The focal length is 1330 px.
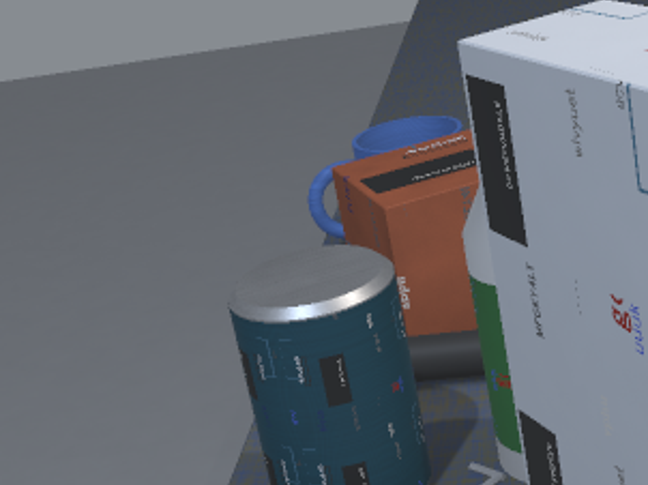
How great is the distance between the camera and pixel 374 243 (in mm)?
754

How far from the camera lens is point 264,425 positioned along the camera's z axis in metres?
0.583

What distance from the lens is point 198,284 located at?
9.717ft

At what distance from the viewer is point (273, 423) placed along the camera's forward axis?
0.576m

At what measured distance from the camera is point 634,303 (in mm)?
409

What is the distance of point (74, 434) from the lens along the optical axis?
2.393 metres

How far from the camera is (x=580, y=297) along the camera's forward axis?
1.443 feet

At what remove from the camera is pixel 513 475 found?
1.971ft

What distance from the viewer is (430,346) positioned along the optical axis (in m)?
0.691
